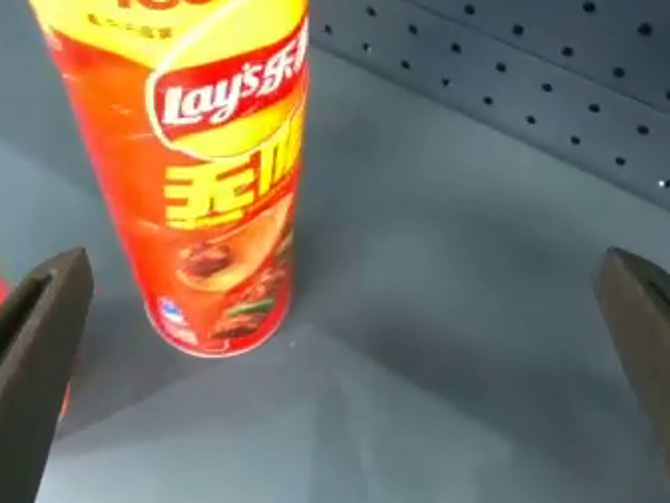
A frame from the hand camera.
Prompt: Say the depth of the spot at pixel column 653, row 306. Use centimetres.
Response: Depth: 10.7 centimetres.

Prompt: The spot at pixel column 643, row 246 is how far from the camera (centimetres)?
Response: Maybe 35.0 centimetres.

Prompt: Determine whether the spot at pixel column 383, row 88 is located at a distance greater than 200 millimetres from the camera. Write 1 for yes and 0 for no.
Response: 1

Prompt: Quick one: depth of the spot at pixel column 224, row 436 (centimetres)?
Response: It's about 26.4 centimetres away.

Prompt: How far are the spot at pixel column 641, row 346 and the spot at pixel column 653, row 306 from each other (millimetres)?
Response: Straight line: 8 millimetres.

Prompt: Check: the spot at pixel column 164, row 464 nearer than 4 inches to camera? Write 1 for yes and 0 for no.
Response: 0

